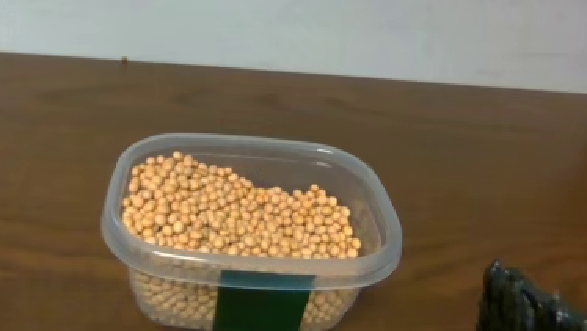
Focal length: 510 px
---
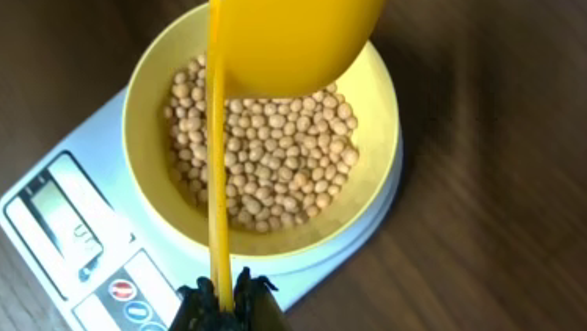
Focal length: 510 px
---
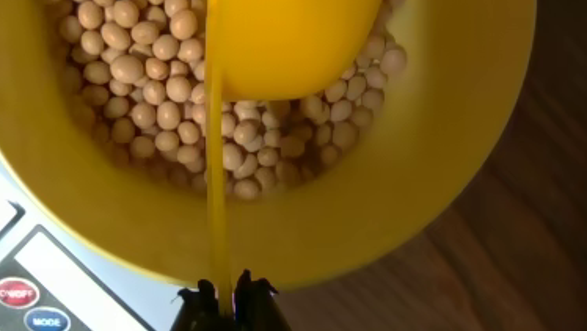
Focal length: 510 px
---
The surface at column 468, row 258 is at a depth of 8.5 inches.
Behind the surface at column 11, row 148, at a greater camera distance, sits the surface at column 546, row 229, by 4.9 inches.
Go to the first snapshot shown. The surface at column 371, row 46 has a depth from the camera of 25.0 inches.
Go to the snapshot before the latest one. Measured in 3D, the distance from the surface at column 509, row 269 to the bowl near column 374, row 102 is 5.1 inches.
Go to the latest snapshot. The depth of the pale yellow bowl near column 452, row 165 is 4.7 inches.
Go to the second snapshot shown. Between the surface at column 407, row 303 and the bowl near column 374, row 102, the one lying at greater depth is the surface at column 407, row 303.
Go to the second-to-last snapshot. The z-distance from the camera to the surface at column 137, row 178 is 8.5 inches.
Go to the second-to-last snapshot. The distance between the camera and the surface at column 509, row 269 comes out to 11.6 inches.
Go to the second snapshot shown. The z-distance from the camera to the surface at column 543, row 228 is 11.8 inches.
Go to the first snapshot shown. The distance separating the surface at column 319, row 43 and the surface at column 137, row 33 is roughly 8.5 inches.
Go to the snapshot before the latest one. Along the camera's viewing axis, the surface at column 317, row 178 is 10.0 inches out.
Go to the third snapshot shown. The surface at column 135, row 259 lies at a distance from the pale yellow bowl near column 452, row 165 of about 2.9 inches.
